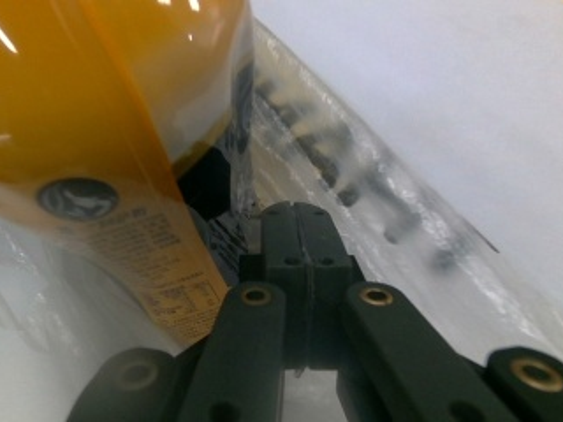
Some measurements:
range to the surface at (0, 392): 0.15 metres
camera range to the surface at (51, 331): 0.17 metres
the surface at (358, 67) camera distance: 0.23 metres
closer to viewer the surface at (542, 243) vs the surface at (291, 58): the surface at (542, 243)
